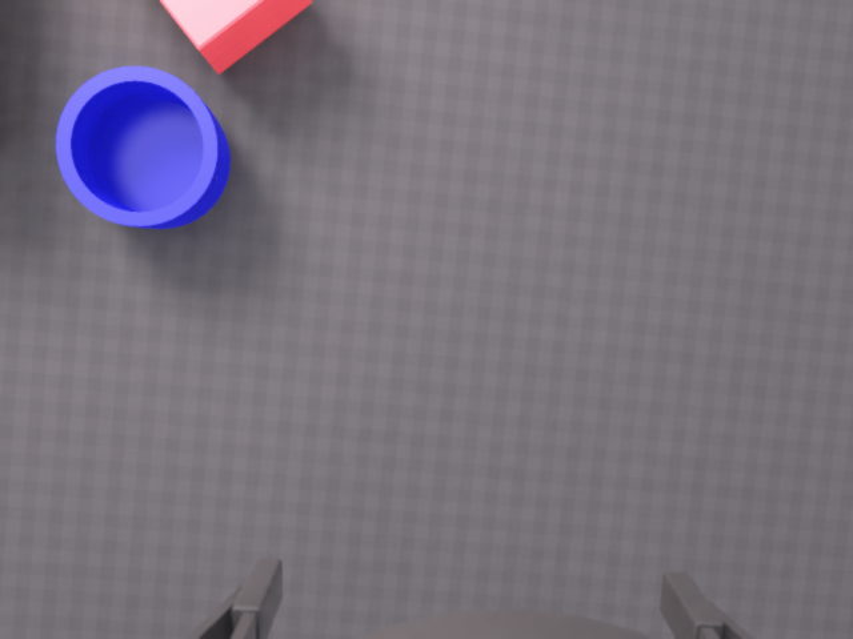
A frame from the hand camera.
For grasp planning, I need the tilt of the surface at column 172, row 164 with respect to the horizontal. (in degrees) 0 deg
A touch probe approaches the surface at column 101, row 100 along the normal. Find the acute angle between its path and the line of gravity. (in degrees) 88 deg
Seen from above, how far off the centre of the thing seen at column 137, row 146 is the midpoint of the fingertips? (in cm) 16.2 cm
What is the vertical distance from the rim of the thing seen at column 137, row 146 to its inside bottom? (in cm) 2.1 cm
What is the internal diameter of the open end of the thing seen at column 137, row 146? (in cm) 4.6 cm
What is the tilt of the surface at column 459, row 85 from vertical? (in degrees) 90 deg
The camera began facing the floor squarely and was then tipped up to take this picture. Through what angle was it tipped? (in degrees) 4 deg
